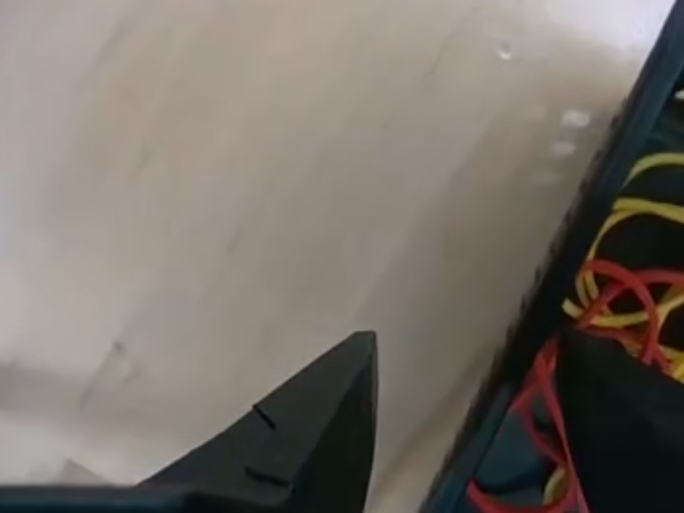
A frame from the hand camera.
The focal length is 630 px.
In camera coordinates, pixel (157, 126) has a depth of 14.4 centimeters.
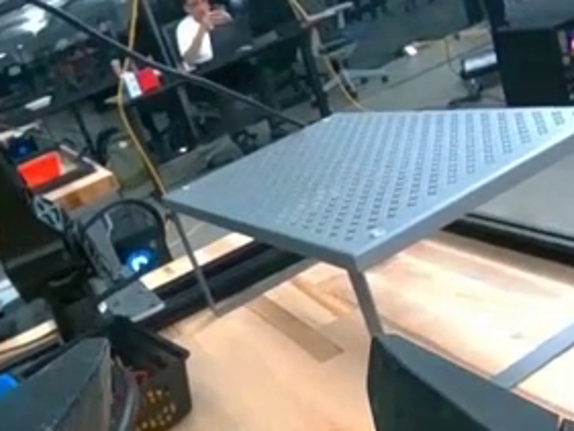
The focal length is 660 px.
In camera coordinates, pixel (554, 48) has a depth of 338.6 centimeters.
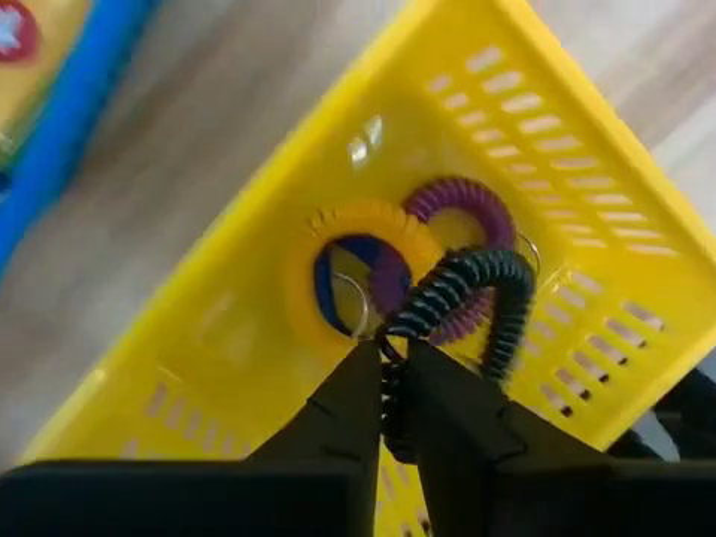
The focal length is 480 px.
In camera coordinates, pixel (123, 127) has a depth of 14.3 centimeters.
